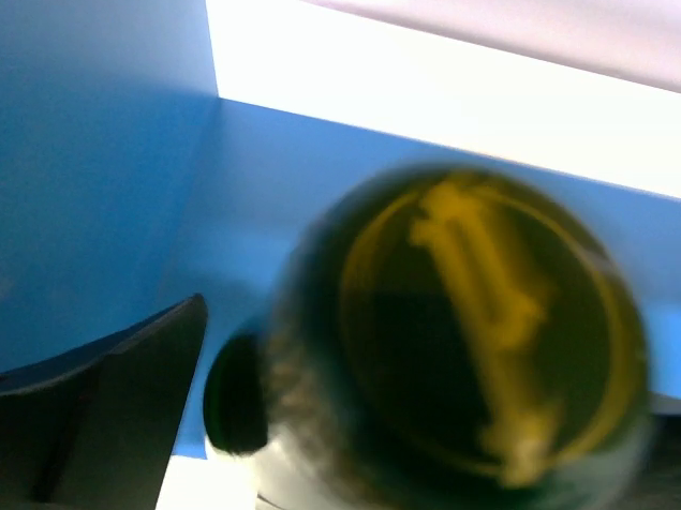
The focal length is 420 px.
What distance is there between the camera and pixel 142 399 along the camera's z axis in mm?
102

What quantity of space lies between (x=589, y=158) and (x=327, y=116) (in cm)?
18.3

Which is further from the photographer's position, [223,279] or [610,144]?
[610,144]

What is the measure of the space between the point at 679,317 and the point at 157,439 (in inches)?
11.06

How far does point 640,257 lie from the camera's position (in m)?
0.255

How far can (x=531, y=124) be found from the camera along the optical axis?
291 millimetres

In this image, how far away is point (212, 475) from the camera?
186 millimetres

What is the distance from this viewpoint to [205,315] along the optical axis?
15.2cm

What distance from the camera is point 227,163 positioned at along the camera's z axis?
235 mm

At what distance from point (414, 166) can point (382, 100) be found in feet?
0.187

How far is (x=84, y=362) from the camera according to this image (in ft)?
0.274

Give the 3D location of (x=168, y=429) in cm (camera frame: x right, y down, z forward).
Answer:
(-4.9, 4.9, 11.8)

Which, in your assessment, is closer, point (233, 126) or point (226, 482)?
point (226, 482)

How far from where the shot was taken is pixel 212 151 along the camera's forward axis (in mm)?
235

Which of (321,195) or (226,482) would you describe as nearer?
(226,482)

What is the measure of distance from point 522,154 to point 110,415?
0.275m

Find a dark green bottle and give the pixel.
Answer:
(469,349)

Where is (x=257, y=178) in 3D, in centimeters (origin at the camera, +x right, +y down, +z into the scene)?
(-4.6, -4.3, 23.4)
